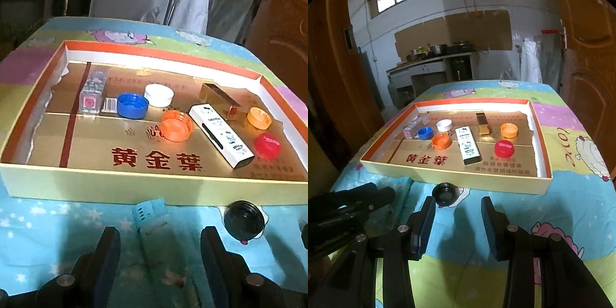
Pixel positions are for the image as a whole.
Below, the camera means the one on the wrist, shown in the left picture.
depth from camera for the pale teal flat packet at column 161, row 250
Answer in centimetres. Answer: Around 14 centimetres.
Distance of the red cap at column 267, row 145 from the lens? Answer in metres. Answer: Depth: 0.24 metres.
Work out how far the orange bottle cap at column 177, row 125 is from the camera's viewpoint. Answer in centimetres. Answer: Around 22 centimetres.
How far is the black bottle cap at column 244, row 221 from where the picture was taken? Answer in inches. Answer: Its depth is about 7 inches.
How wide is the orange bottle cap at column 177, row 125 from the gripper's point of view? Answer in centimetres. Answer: Just about 3 centimetres.
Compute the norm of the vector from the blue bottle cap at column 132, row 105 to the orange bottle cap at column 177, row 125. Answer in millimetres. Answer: approx 46 millimetres
